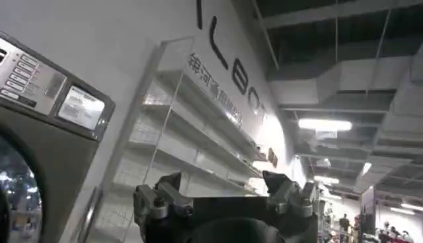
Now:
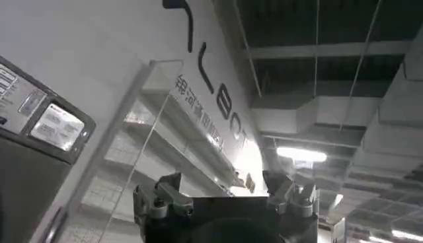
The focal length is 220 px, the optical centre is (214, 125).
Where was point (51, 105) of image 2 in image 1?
[72, 87]
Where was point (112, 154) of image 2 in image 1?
[135, 136]
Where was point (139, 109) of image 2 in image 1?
[155, 91]
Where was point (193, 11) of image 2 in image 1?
out of view
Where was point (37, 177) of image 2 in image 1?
[69, 154]
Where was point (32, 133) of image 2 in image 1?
[59, 114]
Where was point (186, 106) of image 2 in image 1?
[201, 84]
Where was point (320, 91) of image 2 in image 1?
[343, 55]
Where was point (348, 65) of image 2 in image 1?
[374, 22]
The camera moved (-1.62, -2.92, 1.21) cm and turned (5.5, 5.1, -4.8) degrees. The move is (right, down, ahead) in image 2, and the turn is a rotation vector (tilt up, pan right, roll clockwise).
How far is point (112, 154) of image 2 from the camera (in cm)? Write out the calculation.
Match in image 1: (135, 136)
Lens distortion: small
Corrected for the turn = (135, 136) rotated by (-5.5, -5.1, 4.8) degrees = (110, 150)
Shift in y = 150 − 154 = -4 px, too small to triangulate
Estimated depth ≈ 167.7 cm
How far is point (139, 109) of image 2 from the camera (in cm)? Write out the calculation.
Match in image 1: (155, 91)
Lens distortion: small
Corrected for the turn = (155, 91) rotated by (-5.5, -5.1, 4.8) degrees = (137, 106)
Shift in y = 106 − 109 = -3 px, too small to triangulate
Estimated depth ≈ 189.2 cm
